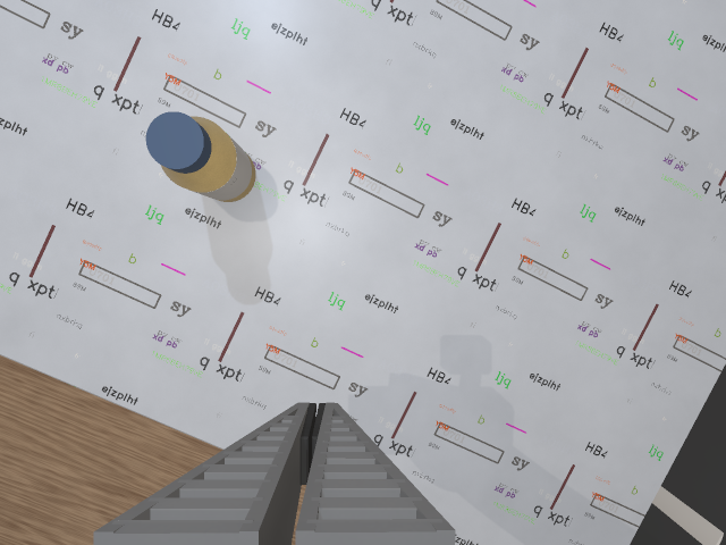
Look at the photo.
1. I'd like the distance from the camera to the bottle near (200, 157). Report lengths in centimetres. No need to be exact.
21
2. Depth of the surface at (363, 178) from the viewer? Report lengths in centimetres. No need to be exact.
31
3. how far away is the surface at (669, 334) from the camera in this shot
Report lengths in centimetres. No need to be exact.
34
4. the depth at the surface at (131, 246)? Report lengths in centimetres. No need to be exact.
31
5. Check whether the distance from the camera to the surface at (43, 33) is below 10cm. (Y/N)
N.
